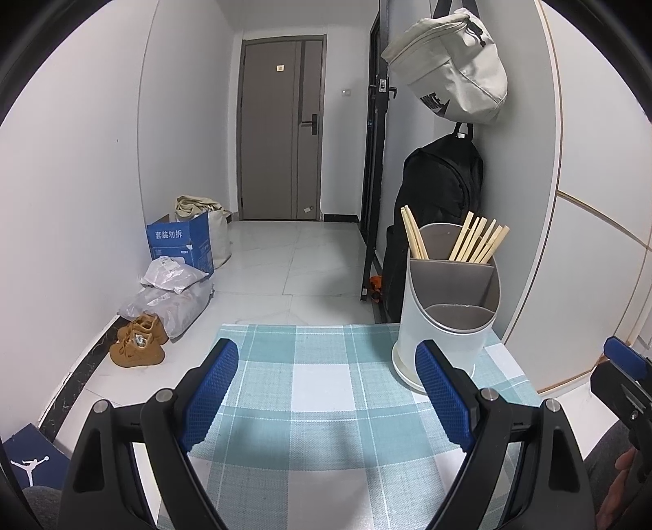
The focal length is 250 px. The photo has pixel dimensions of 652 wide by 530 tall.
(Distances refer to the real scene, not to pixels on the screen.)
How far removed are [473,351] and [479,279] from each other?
83 millimetres

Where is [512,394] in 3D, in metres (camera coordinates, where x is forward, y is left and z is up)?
(0.238, -0.249, -0.154)

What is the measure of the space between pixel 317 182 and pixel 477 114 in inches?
85.79

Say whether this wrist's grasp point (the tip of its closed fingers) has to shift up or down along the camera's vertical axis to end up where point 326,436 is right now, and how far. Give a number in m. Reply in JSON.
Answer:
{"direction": "down", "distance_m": 0.124}

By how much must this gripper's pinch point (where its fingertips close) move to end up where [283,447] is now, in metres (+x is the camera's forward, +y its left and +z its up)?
(0.072, 0.041, -0.129)

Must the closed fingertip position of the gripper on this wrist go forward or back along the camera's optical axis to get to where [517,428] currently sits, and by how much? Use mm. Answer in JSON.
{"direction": "back", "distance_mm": 79}

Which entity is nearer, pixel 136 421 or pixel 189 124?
pixel 136 421

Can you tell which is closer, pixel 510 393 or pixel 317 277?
pixel 510 393

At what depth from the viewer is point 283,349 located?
33.2 cm

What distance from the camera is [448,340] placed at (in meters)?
0.219

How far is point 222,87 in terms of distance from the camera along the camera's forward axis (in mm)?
1666

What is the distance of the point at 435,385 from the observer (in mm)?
87

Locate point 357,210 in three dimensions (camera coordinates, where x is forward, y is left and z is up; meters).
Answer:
(2.498, -0.325, 0.701)

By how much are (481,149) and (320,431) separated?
60.5cm

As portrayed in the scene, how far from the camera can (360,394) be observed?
0.269 meters

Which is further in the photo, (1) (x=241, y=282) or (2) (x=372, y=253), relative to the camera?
(1) (x=241, y=282)

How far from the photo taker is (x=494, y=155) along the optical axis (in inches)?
15.27

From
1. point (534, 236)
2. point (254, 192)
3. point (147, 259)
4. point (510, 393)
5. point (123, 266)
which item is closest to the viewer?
point (510, 393)

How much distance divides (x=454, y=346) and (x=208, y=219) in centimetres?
141.9

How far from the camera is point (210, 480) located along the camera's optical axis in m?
0.155

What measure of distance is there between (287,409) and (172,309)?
86.2cm

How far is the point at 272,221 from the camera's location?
2.448m

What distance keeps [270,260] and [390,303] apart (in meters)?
1.133

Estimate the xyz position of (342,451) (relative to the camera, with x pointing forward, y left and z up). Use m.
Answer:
(0.202, -0.017, -0.168)

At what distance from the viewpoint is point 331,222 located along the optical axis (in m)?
2.496

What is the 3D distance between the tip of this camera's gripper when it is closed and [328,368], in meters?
0.193

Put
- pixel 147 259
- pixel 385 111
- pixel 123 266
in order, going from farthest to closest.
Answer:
pixel 147 259 → pixel 123 266 → pixel 385 111
